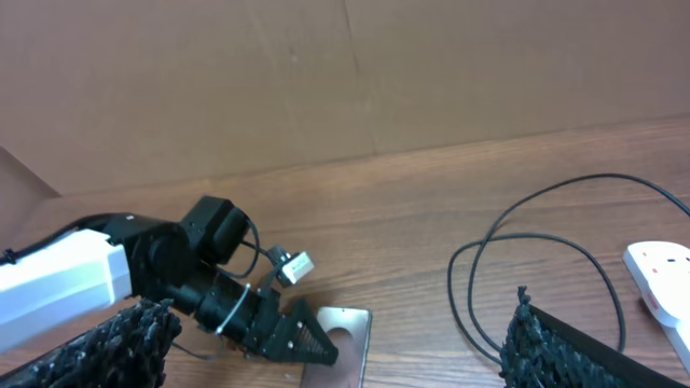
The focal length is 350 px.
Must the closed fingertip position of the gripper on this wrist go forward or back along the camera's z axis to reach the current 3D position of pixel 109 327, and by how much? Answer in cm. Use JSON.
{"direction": "back", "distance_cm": 1.8}

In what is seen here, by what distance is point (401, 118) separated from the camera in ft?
2.06

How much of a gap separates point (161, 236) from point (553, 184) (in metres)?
0.55

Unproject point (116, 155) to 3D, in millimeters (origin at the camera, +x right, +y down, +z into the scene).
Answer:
(-496, -81, 766)

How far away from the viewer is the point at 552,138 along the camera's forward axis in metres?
0.61

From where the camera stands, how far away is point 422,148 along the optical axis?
674mm

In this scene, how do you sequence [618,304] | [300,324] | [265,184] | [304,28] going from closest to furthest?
1. [300,324]
2. [618,304]
3. [304,28]
4. [265,184]

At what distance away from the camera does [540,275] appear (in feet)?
1.50

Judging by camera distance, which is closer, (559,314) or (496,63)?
(559,314)

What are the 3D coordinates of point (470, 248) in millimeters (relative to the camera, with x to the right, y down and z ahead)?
(188, 81, 509)

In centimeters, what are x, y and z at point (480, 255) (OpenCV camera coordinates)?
(19.7, 9.0, 49.8)

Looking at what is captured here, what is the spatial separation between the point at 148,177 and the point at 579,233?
2.790 ft

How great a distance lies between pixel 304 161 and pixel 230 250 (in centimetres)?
35.5

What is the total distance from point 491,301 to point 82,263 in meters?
0.44

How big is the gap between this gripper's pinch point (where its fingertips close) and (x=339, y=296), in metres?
0.43

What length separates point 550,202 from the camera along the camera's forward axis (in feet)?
1.73

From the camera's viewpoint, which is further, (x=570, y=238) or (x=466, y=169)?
(x=466, y=169)

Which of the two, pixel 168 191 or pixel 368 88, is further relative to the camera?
pixel 168 191

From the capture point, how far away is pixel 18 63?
0.62 meters

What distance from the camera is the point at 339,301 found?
0.51m

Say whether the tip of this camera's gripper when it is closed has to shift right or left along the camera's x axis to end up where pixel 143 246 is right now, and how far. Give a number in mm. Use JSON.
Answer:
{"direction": "left", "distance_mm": 173}

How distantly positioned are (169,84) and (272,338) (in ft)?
1.63

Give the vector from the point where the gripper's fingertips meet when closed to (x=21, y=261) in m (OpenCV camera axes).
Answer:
(-0.238, 0.016, 0.162)

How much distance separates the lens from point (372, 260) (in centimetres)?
53.8

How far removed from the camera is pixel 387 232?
56.6 cm

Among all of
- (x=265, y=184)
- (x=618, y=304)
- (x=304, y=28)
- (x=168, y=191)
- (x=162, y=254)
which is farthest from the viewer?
(x=168, y=191)

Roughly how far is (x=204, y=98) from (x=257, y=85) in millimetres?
109
